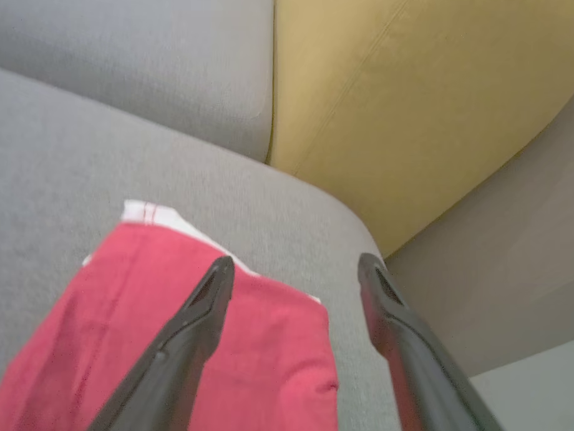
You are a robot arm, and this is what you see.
estimated 3D distance, the point at x=276, y=197 to the point at x=102, y=192 = 16.3 cm.
the point at x=19, y=335 z-depth = 14.1 cm.
the point at x=505, y=410 vs the point at x=102, y=192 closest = The point at x=102, y=192.
greater camera distance (the point at x=369, y=221, the point at x=276, y=197) = The point at x=369, y=221.
the point at x=442, y=64-the point at x=342, y=326 closer to camera = The point at x=342, y=326.
3D distance between the point at x=505, y=410 and the point at x=19, y=335 = 76.5 cm.
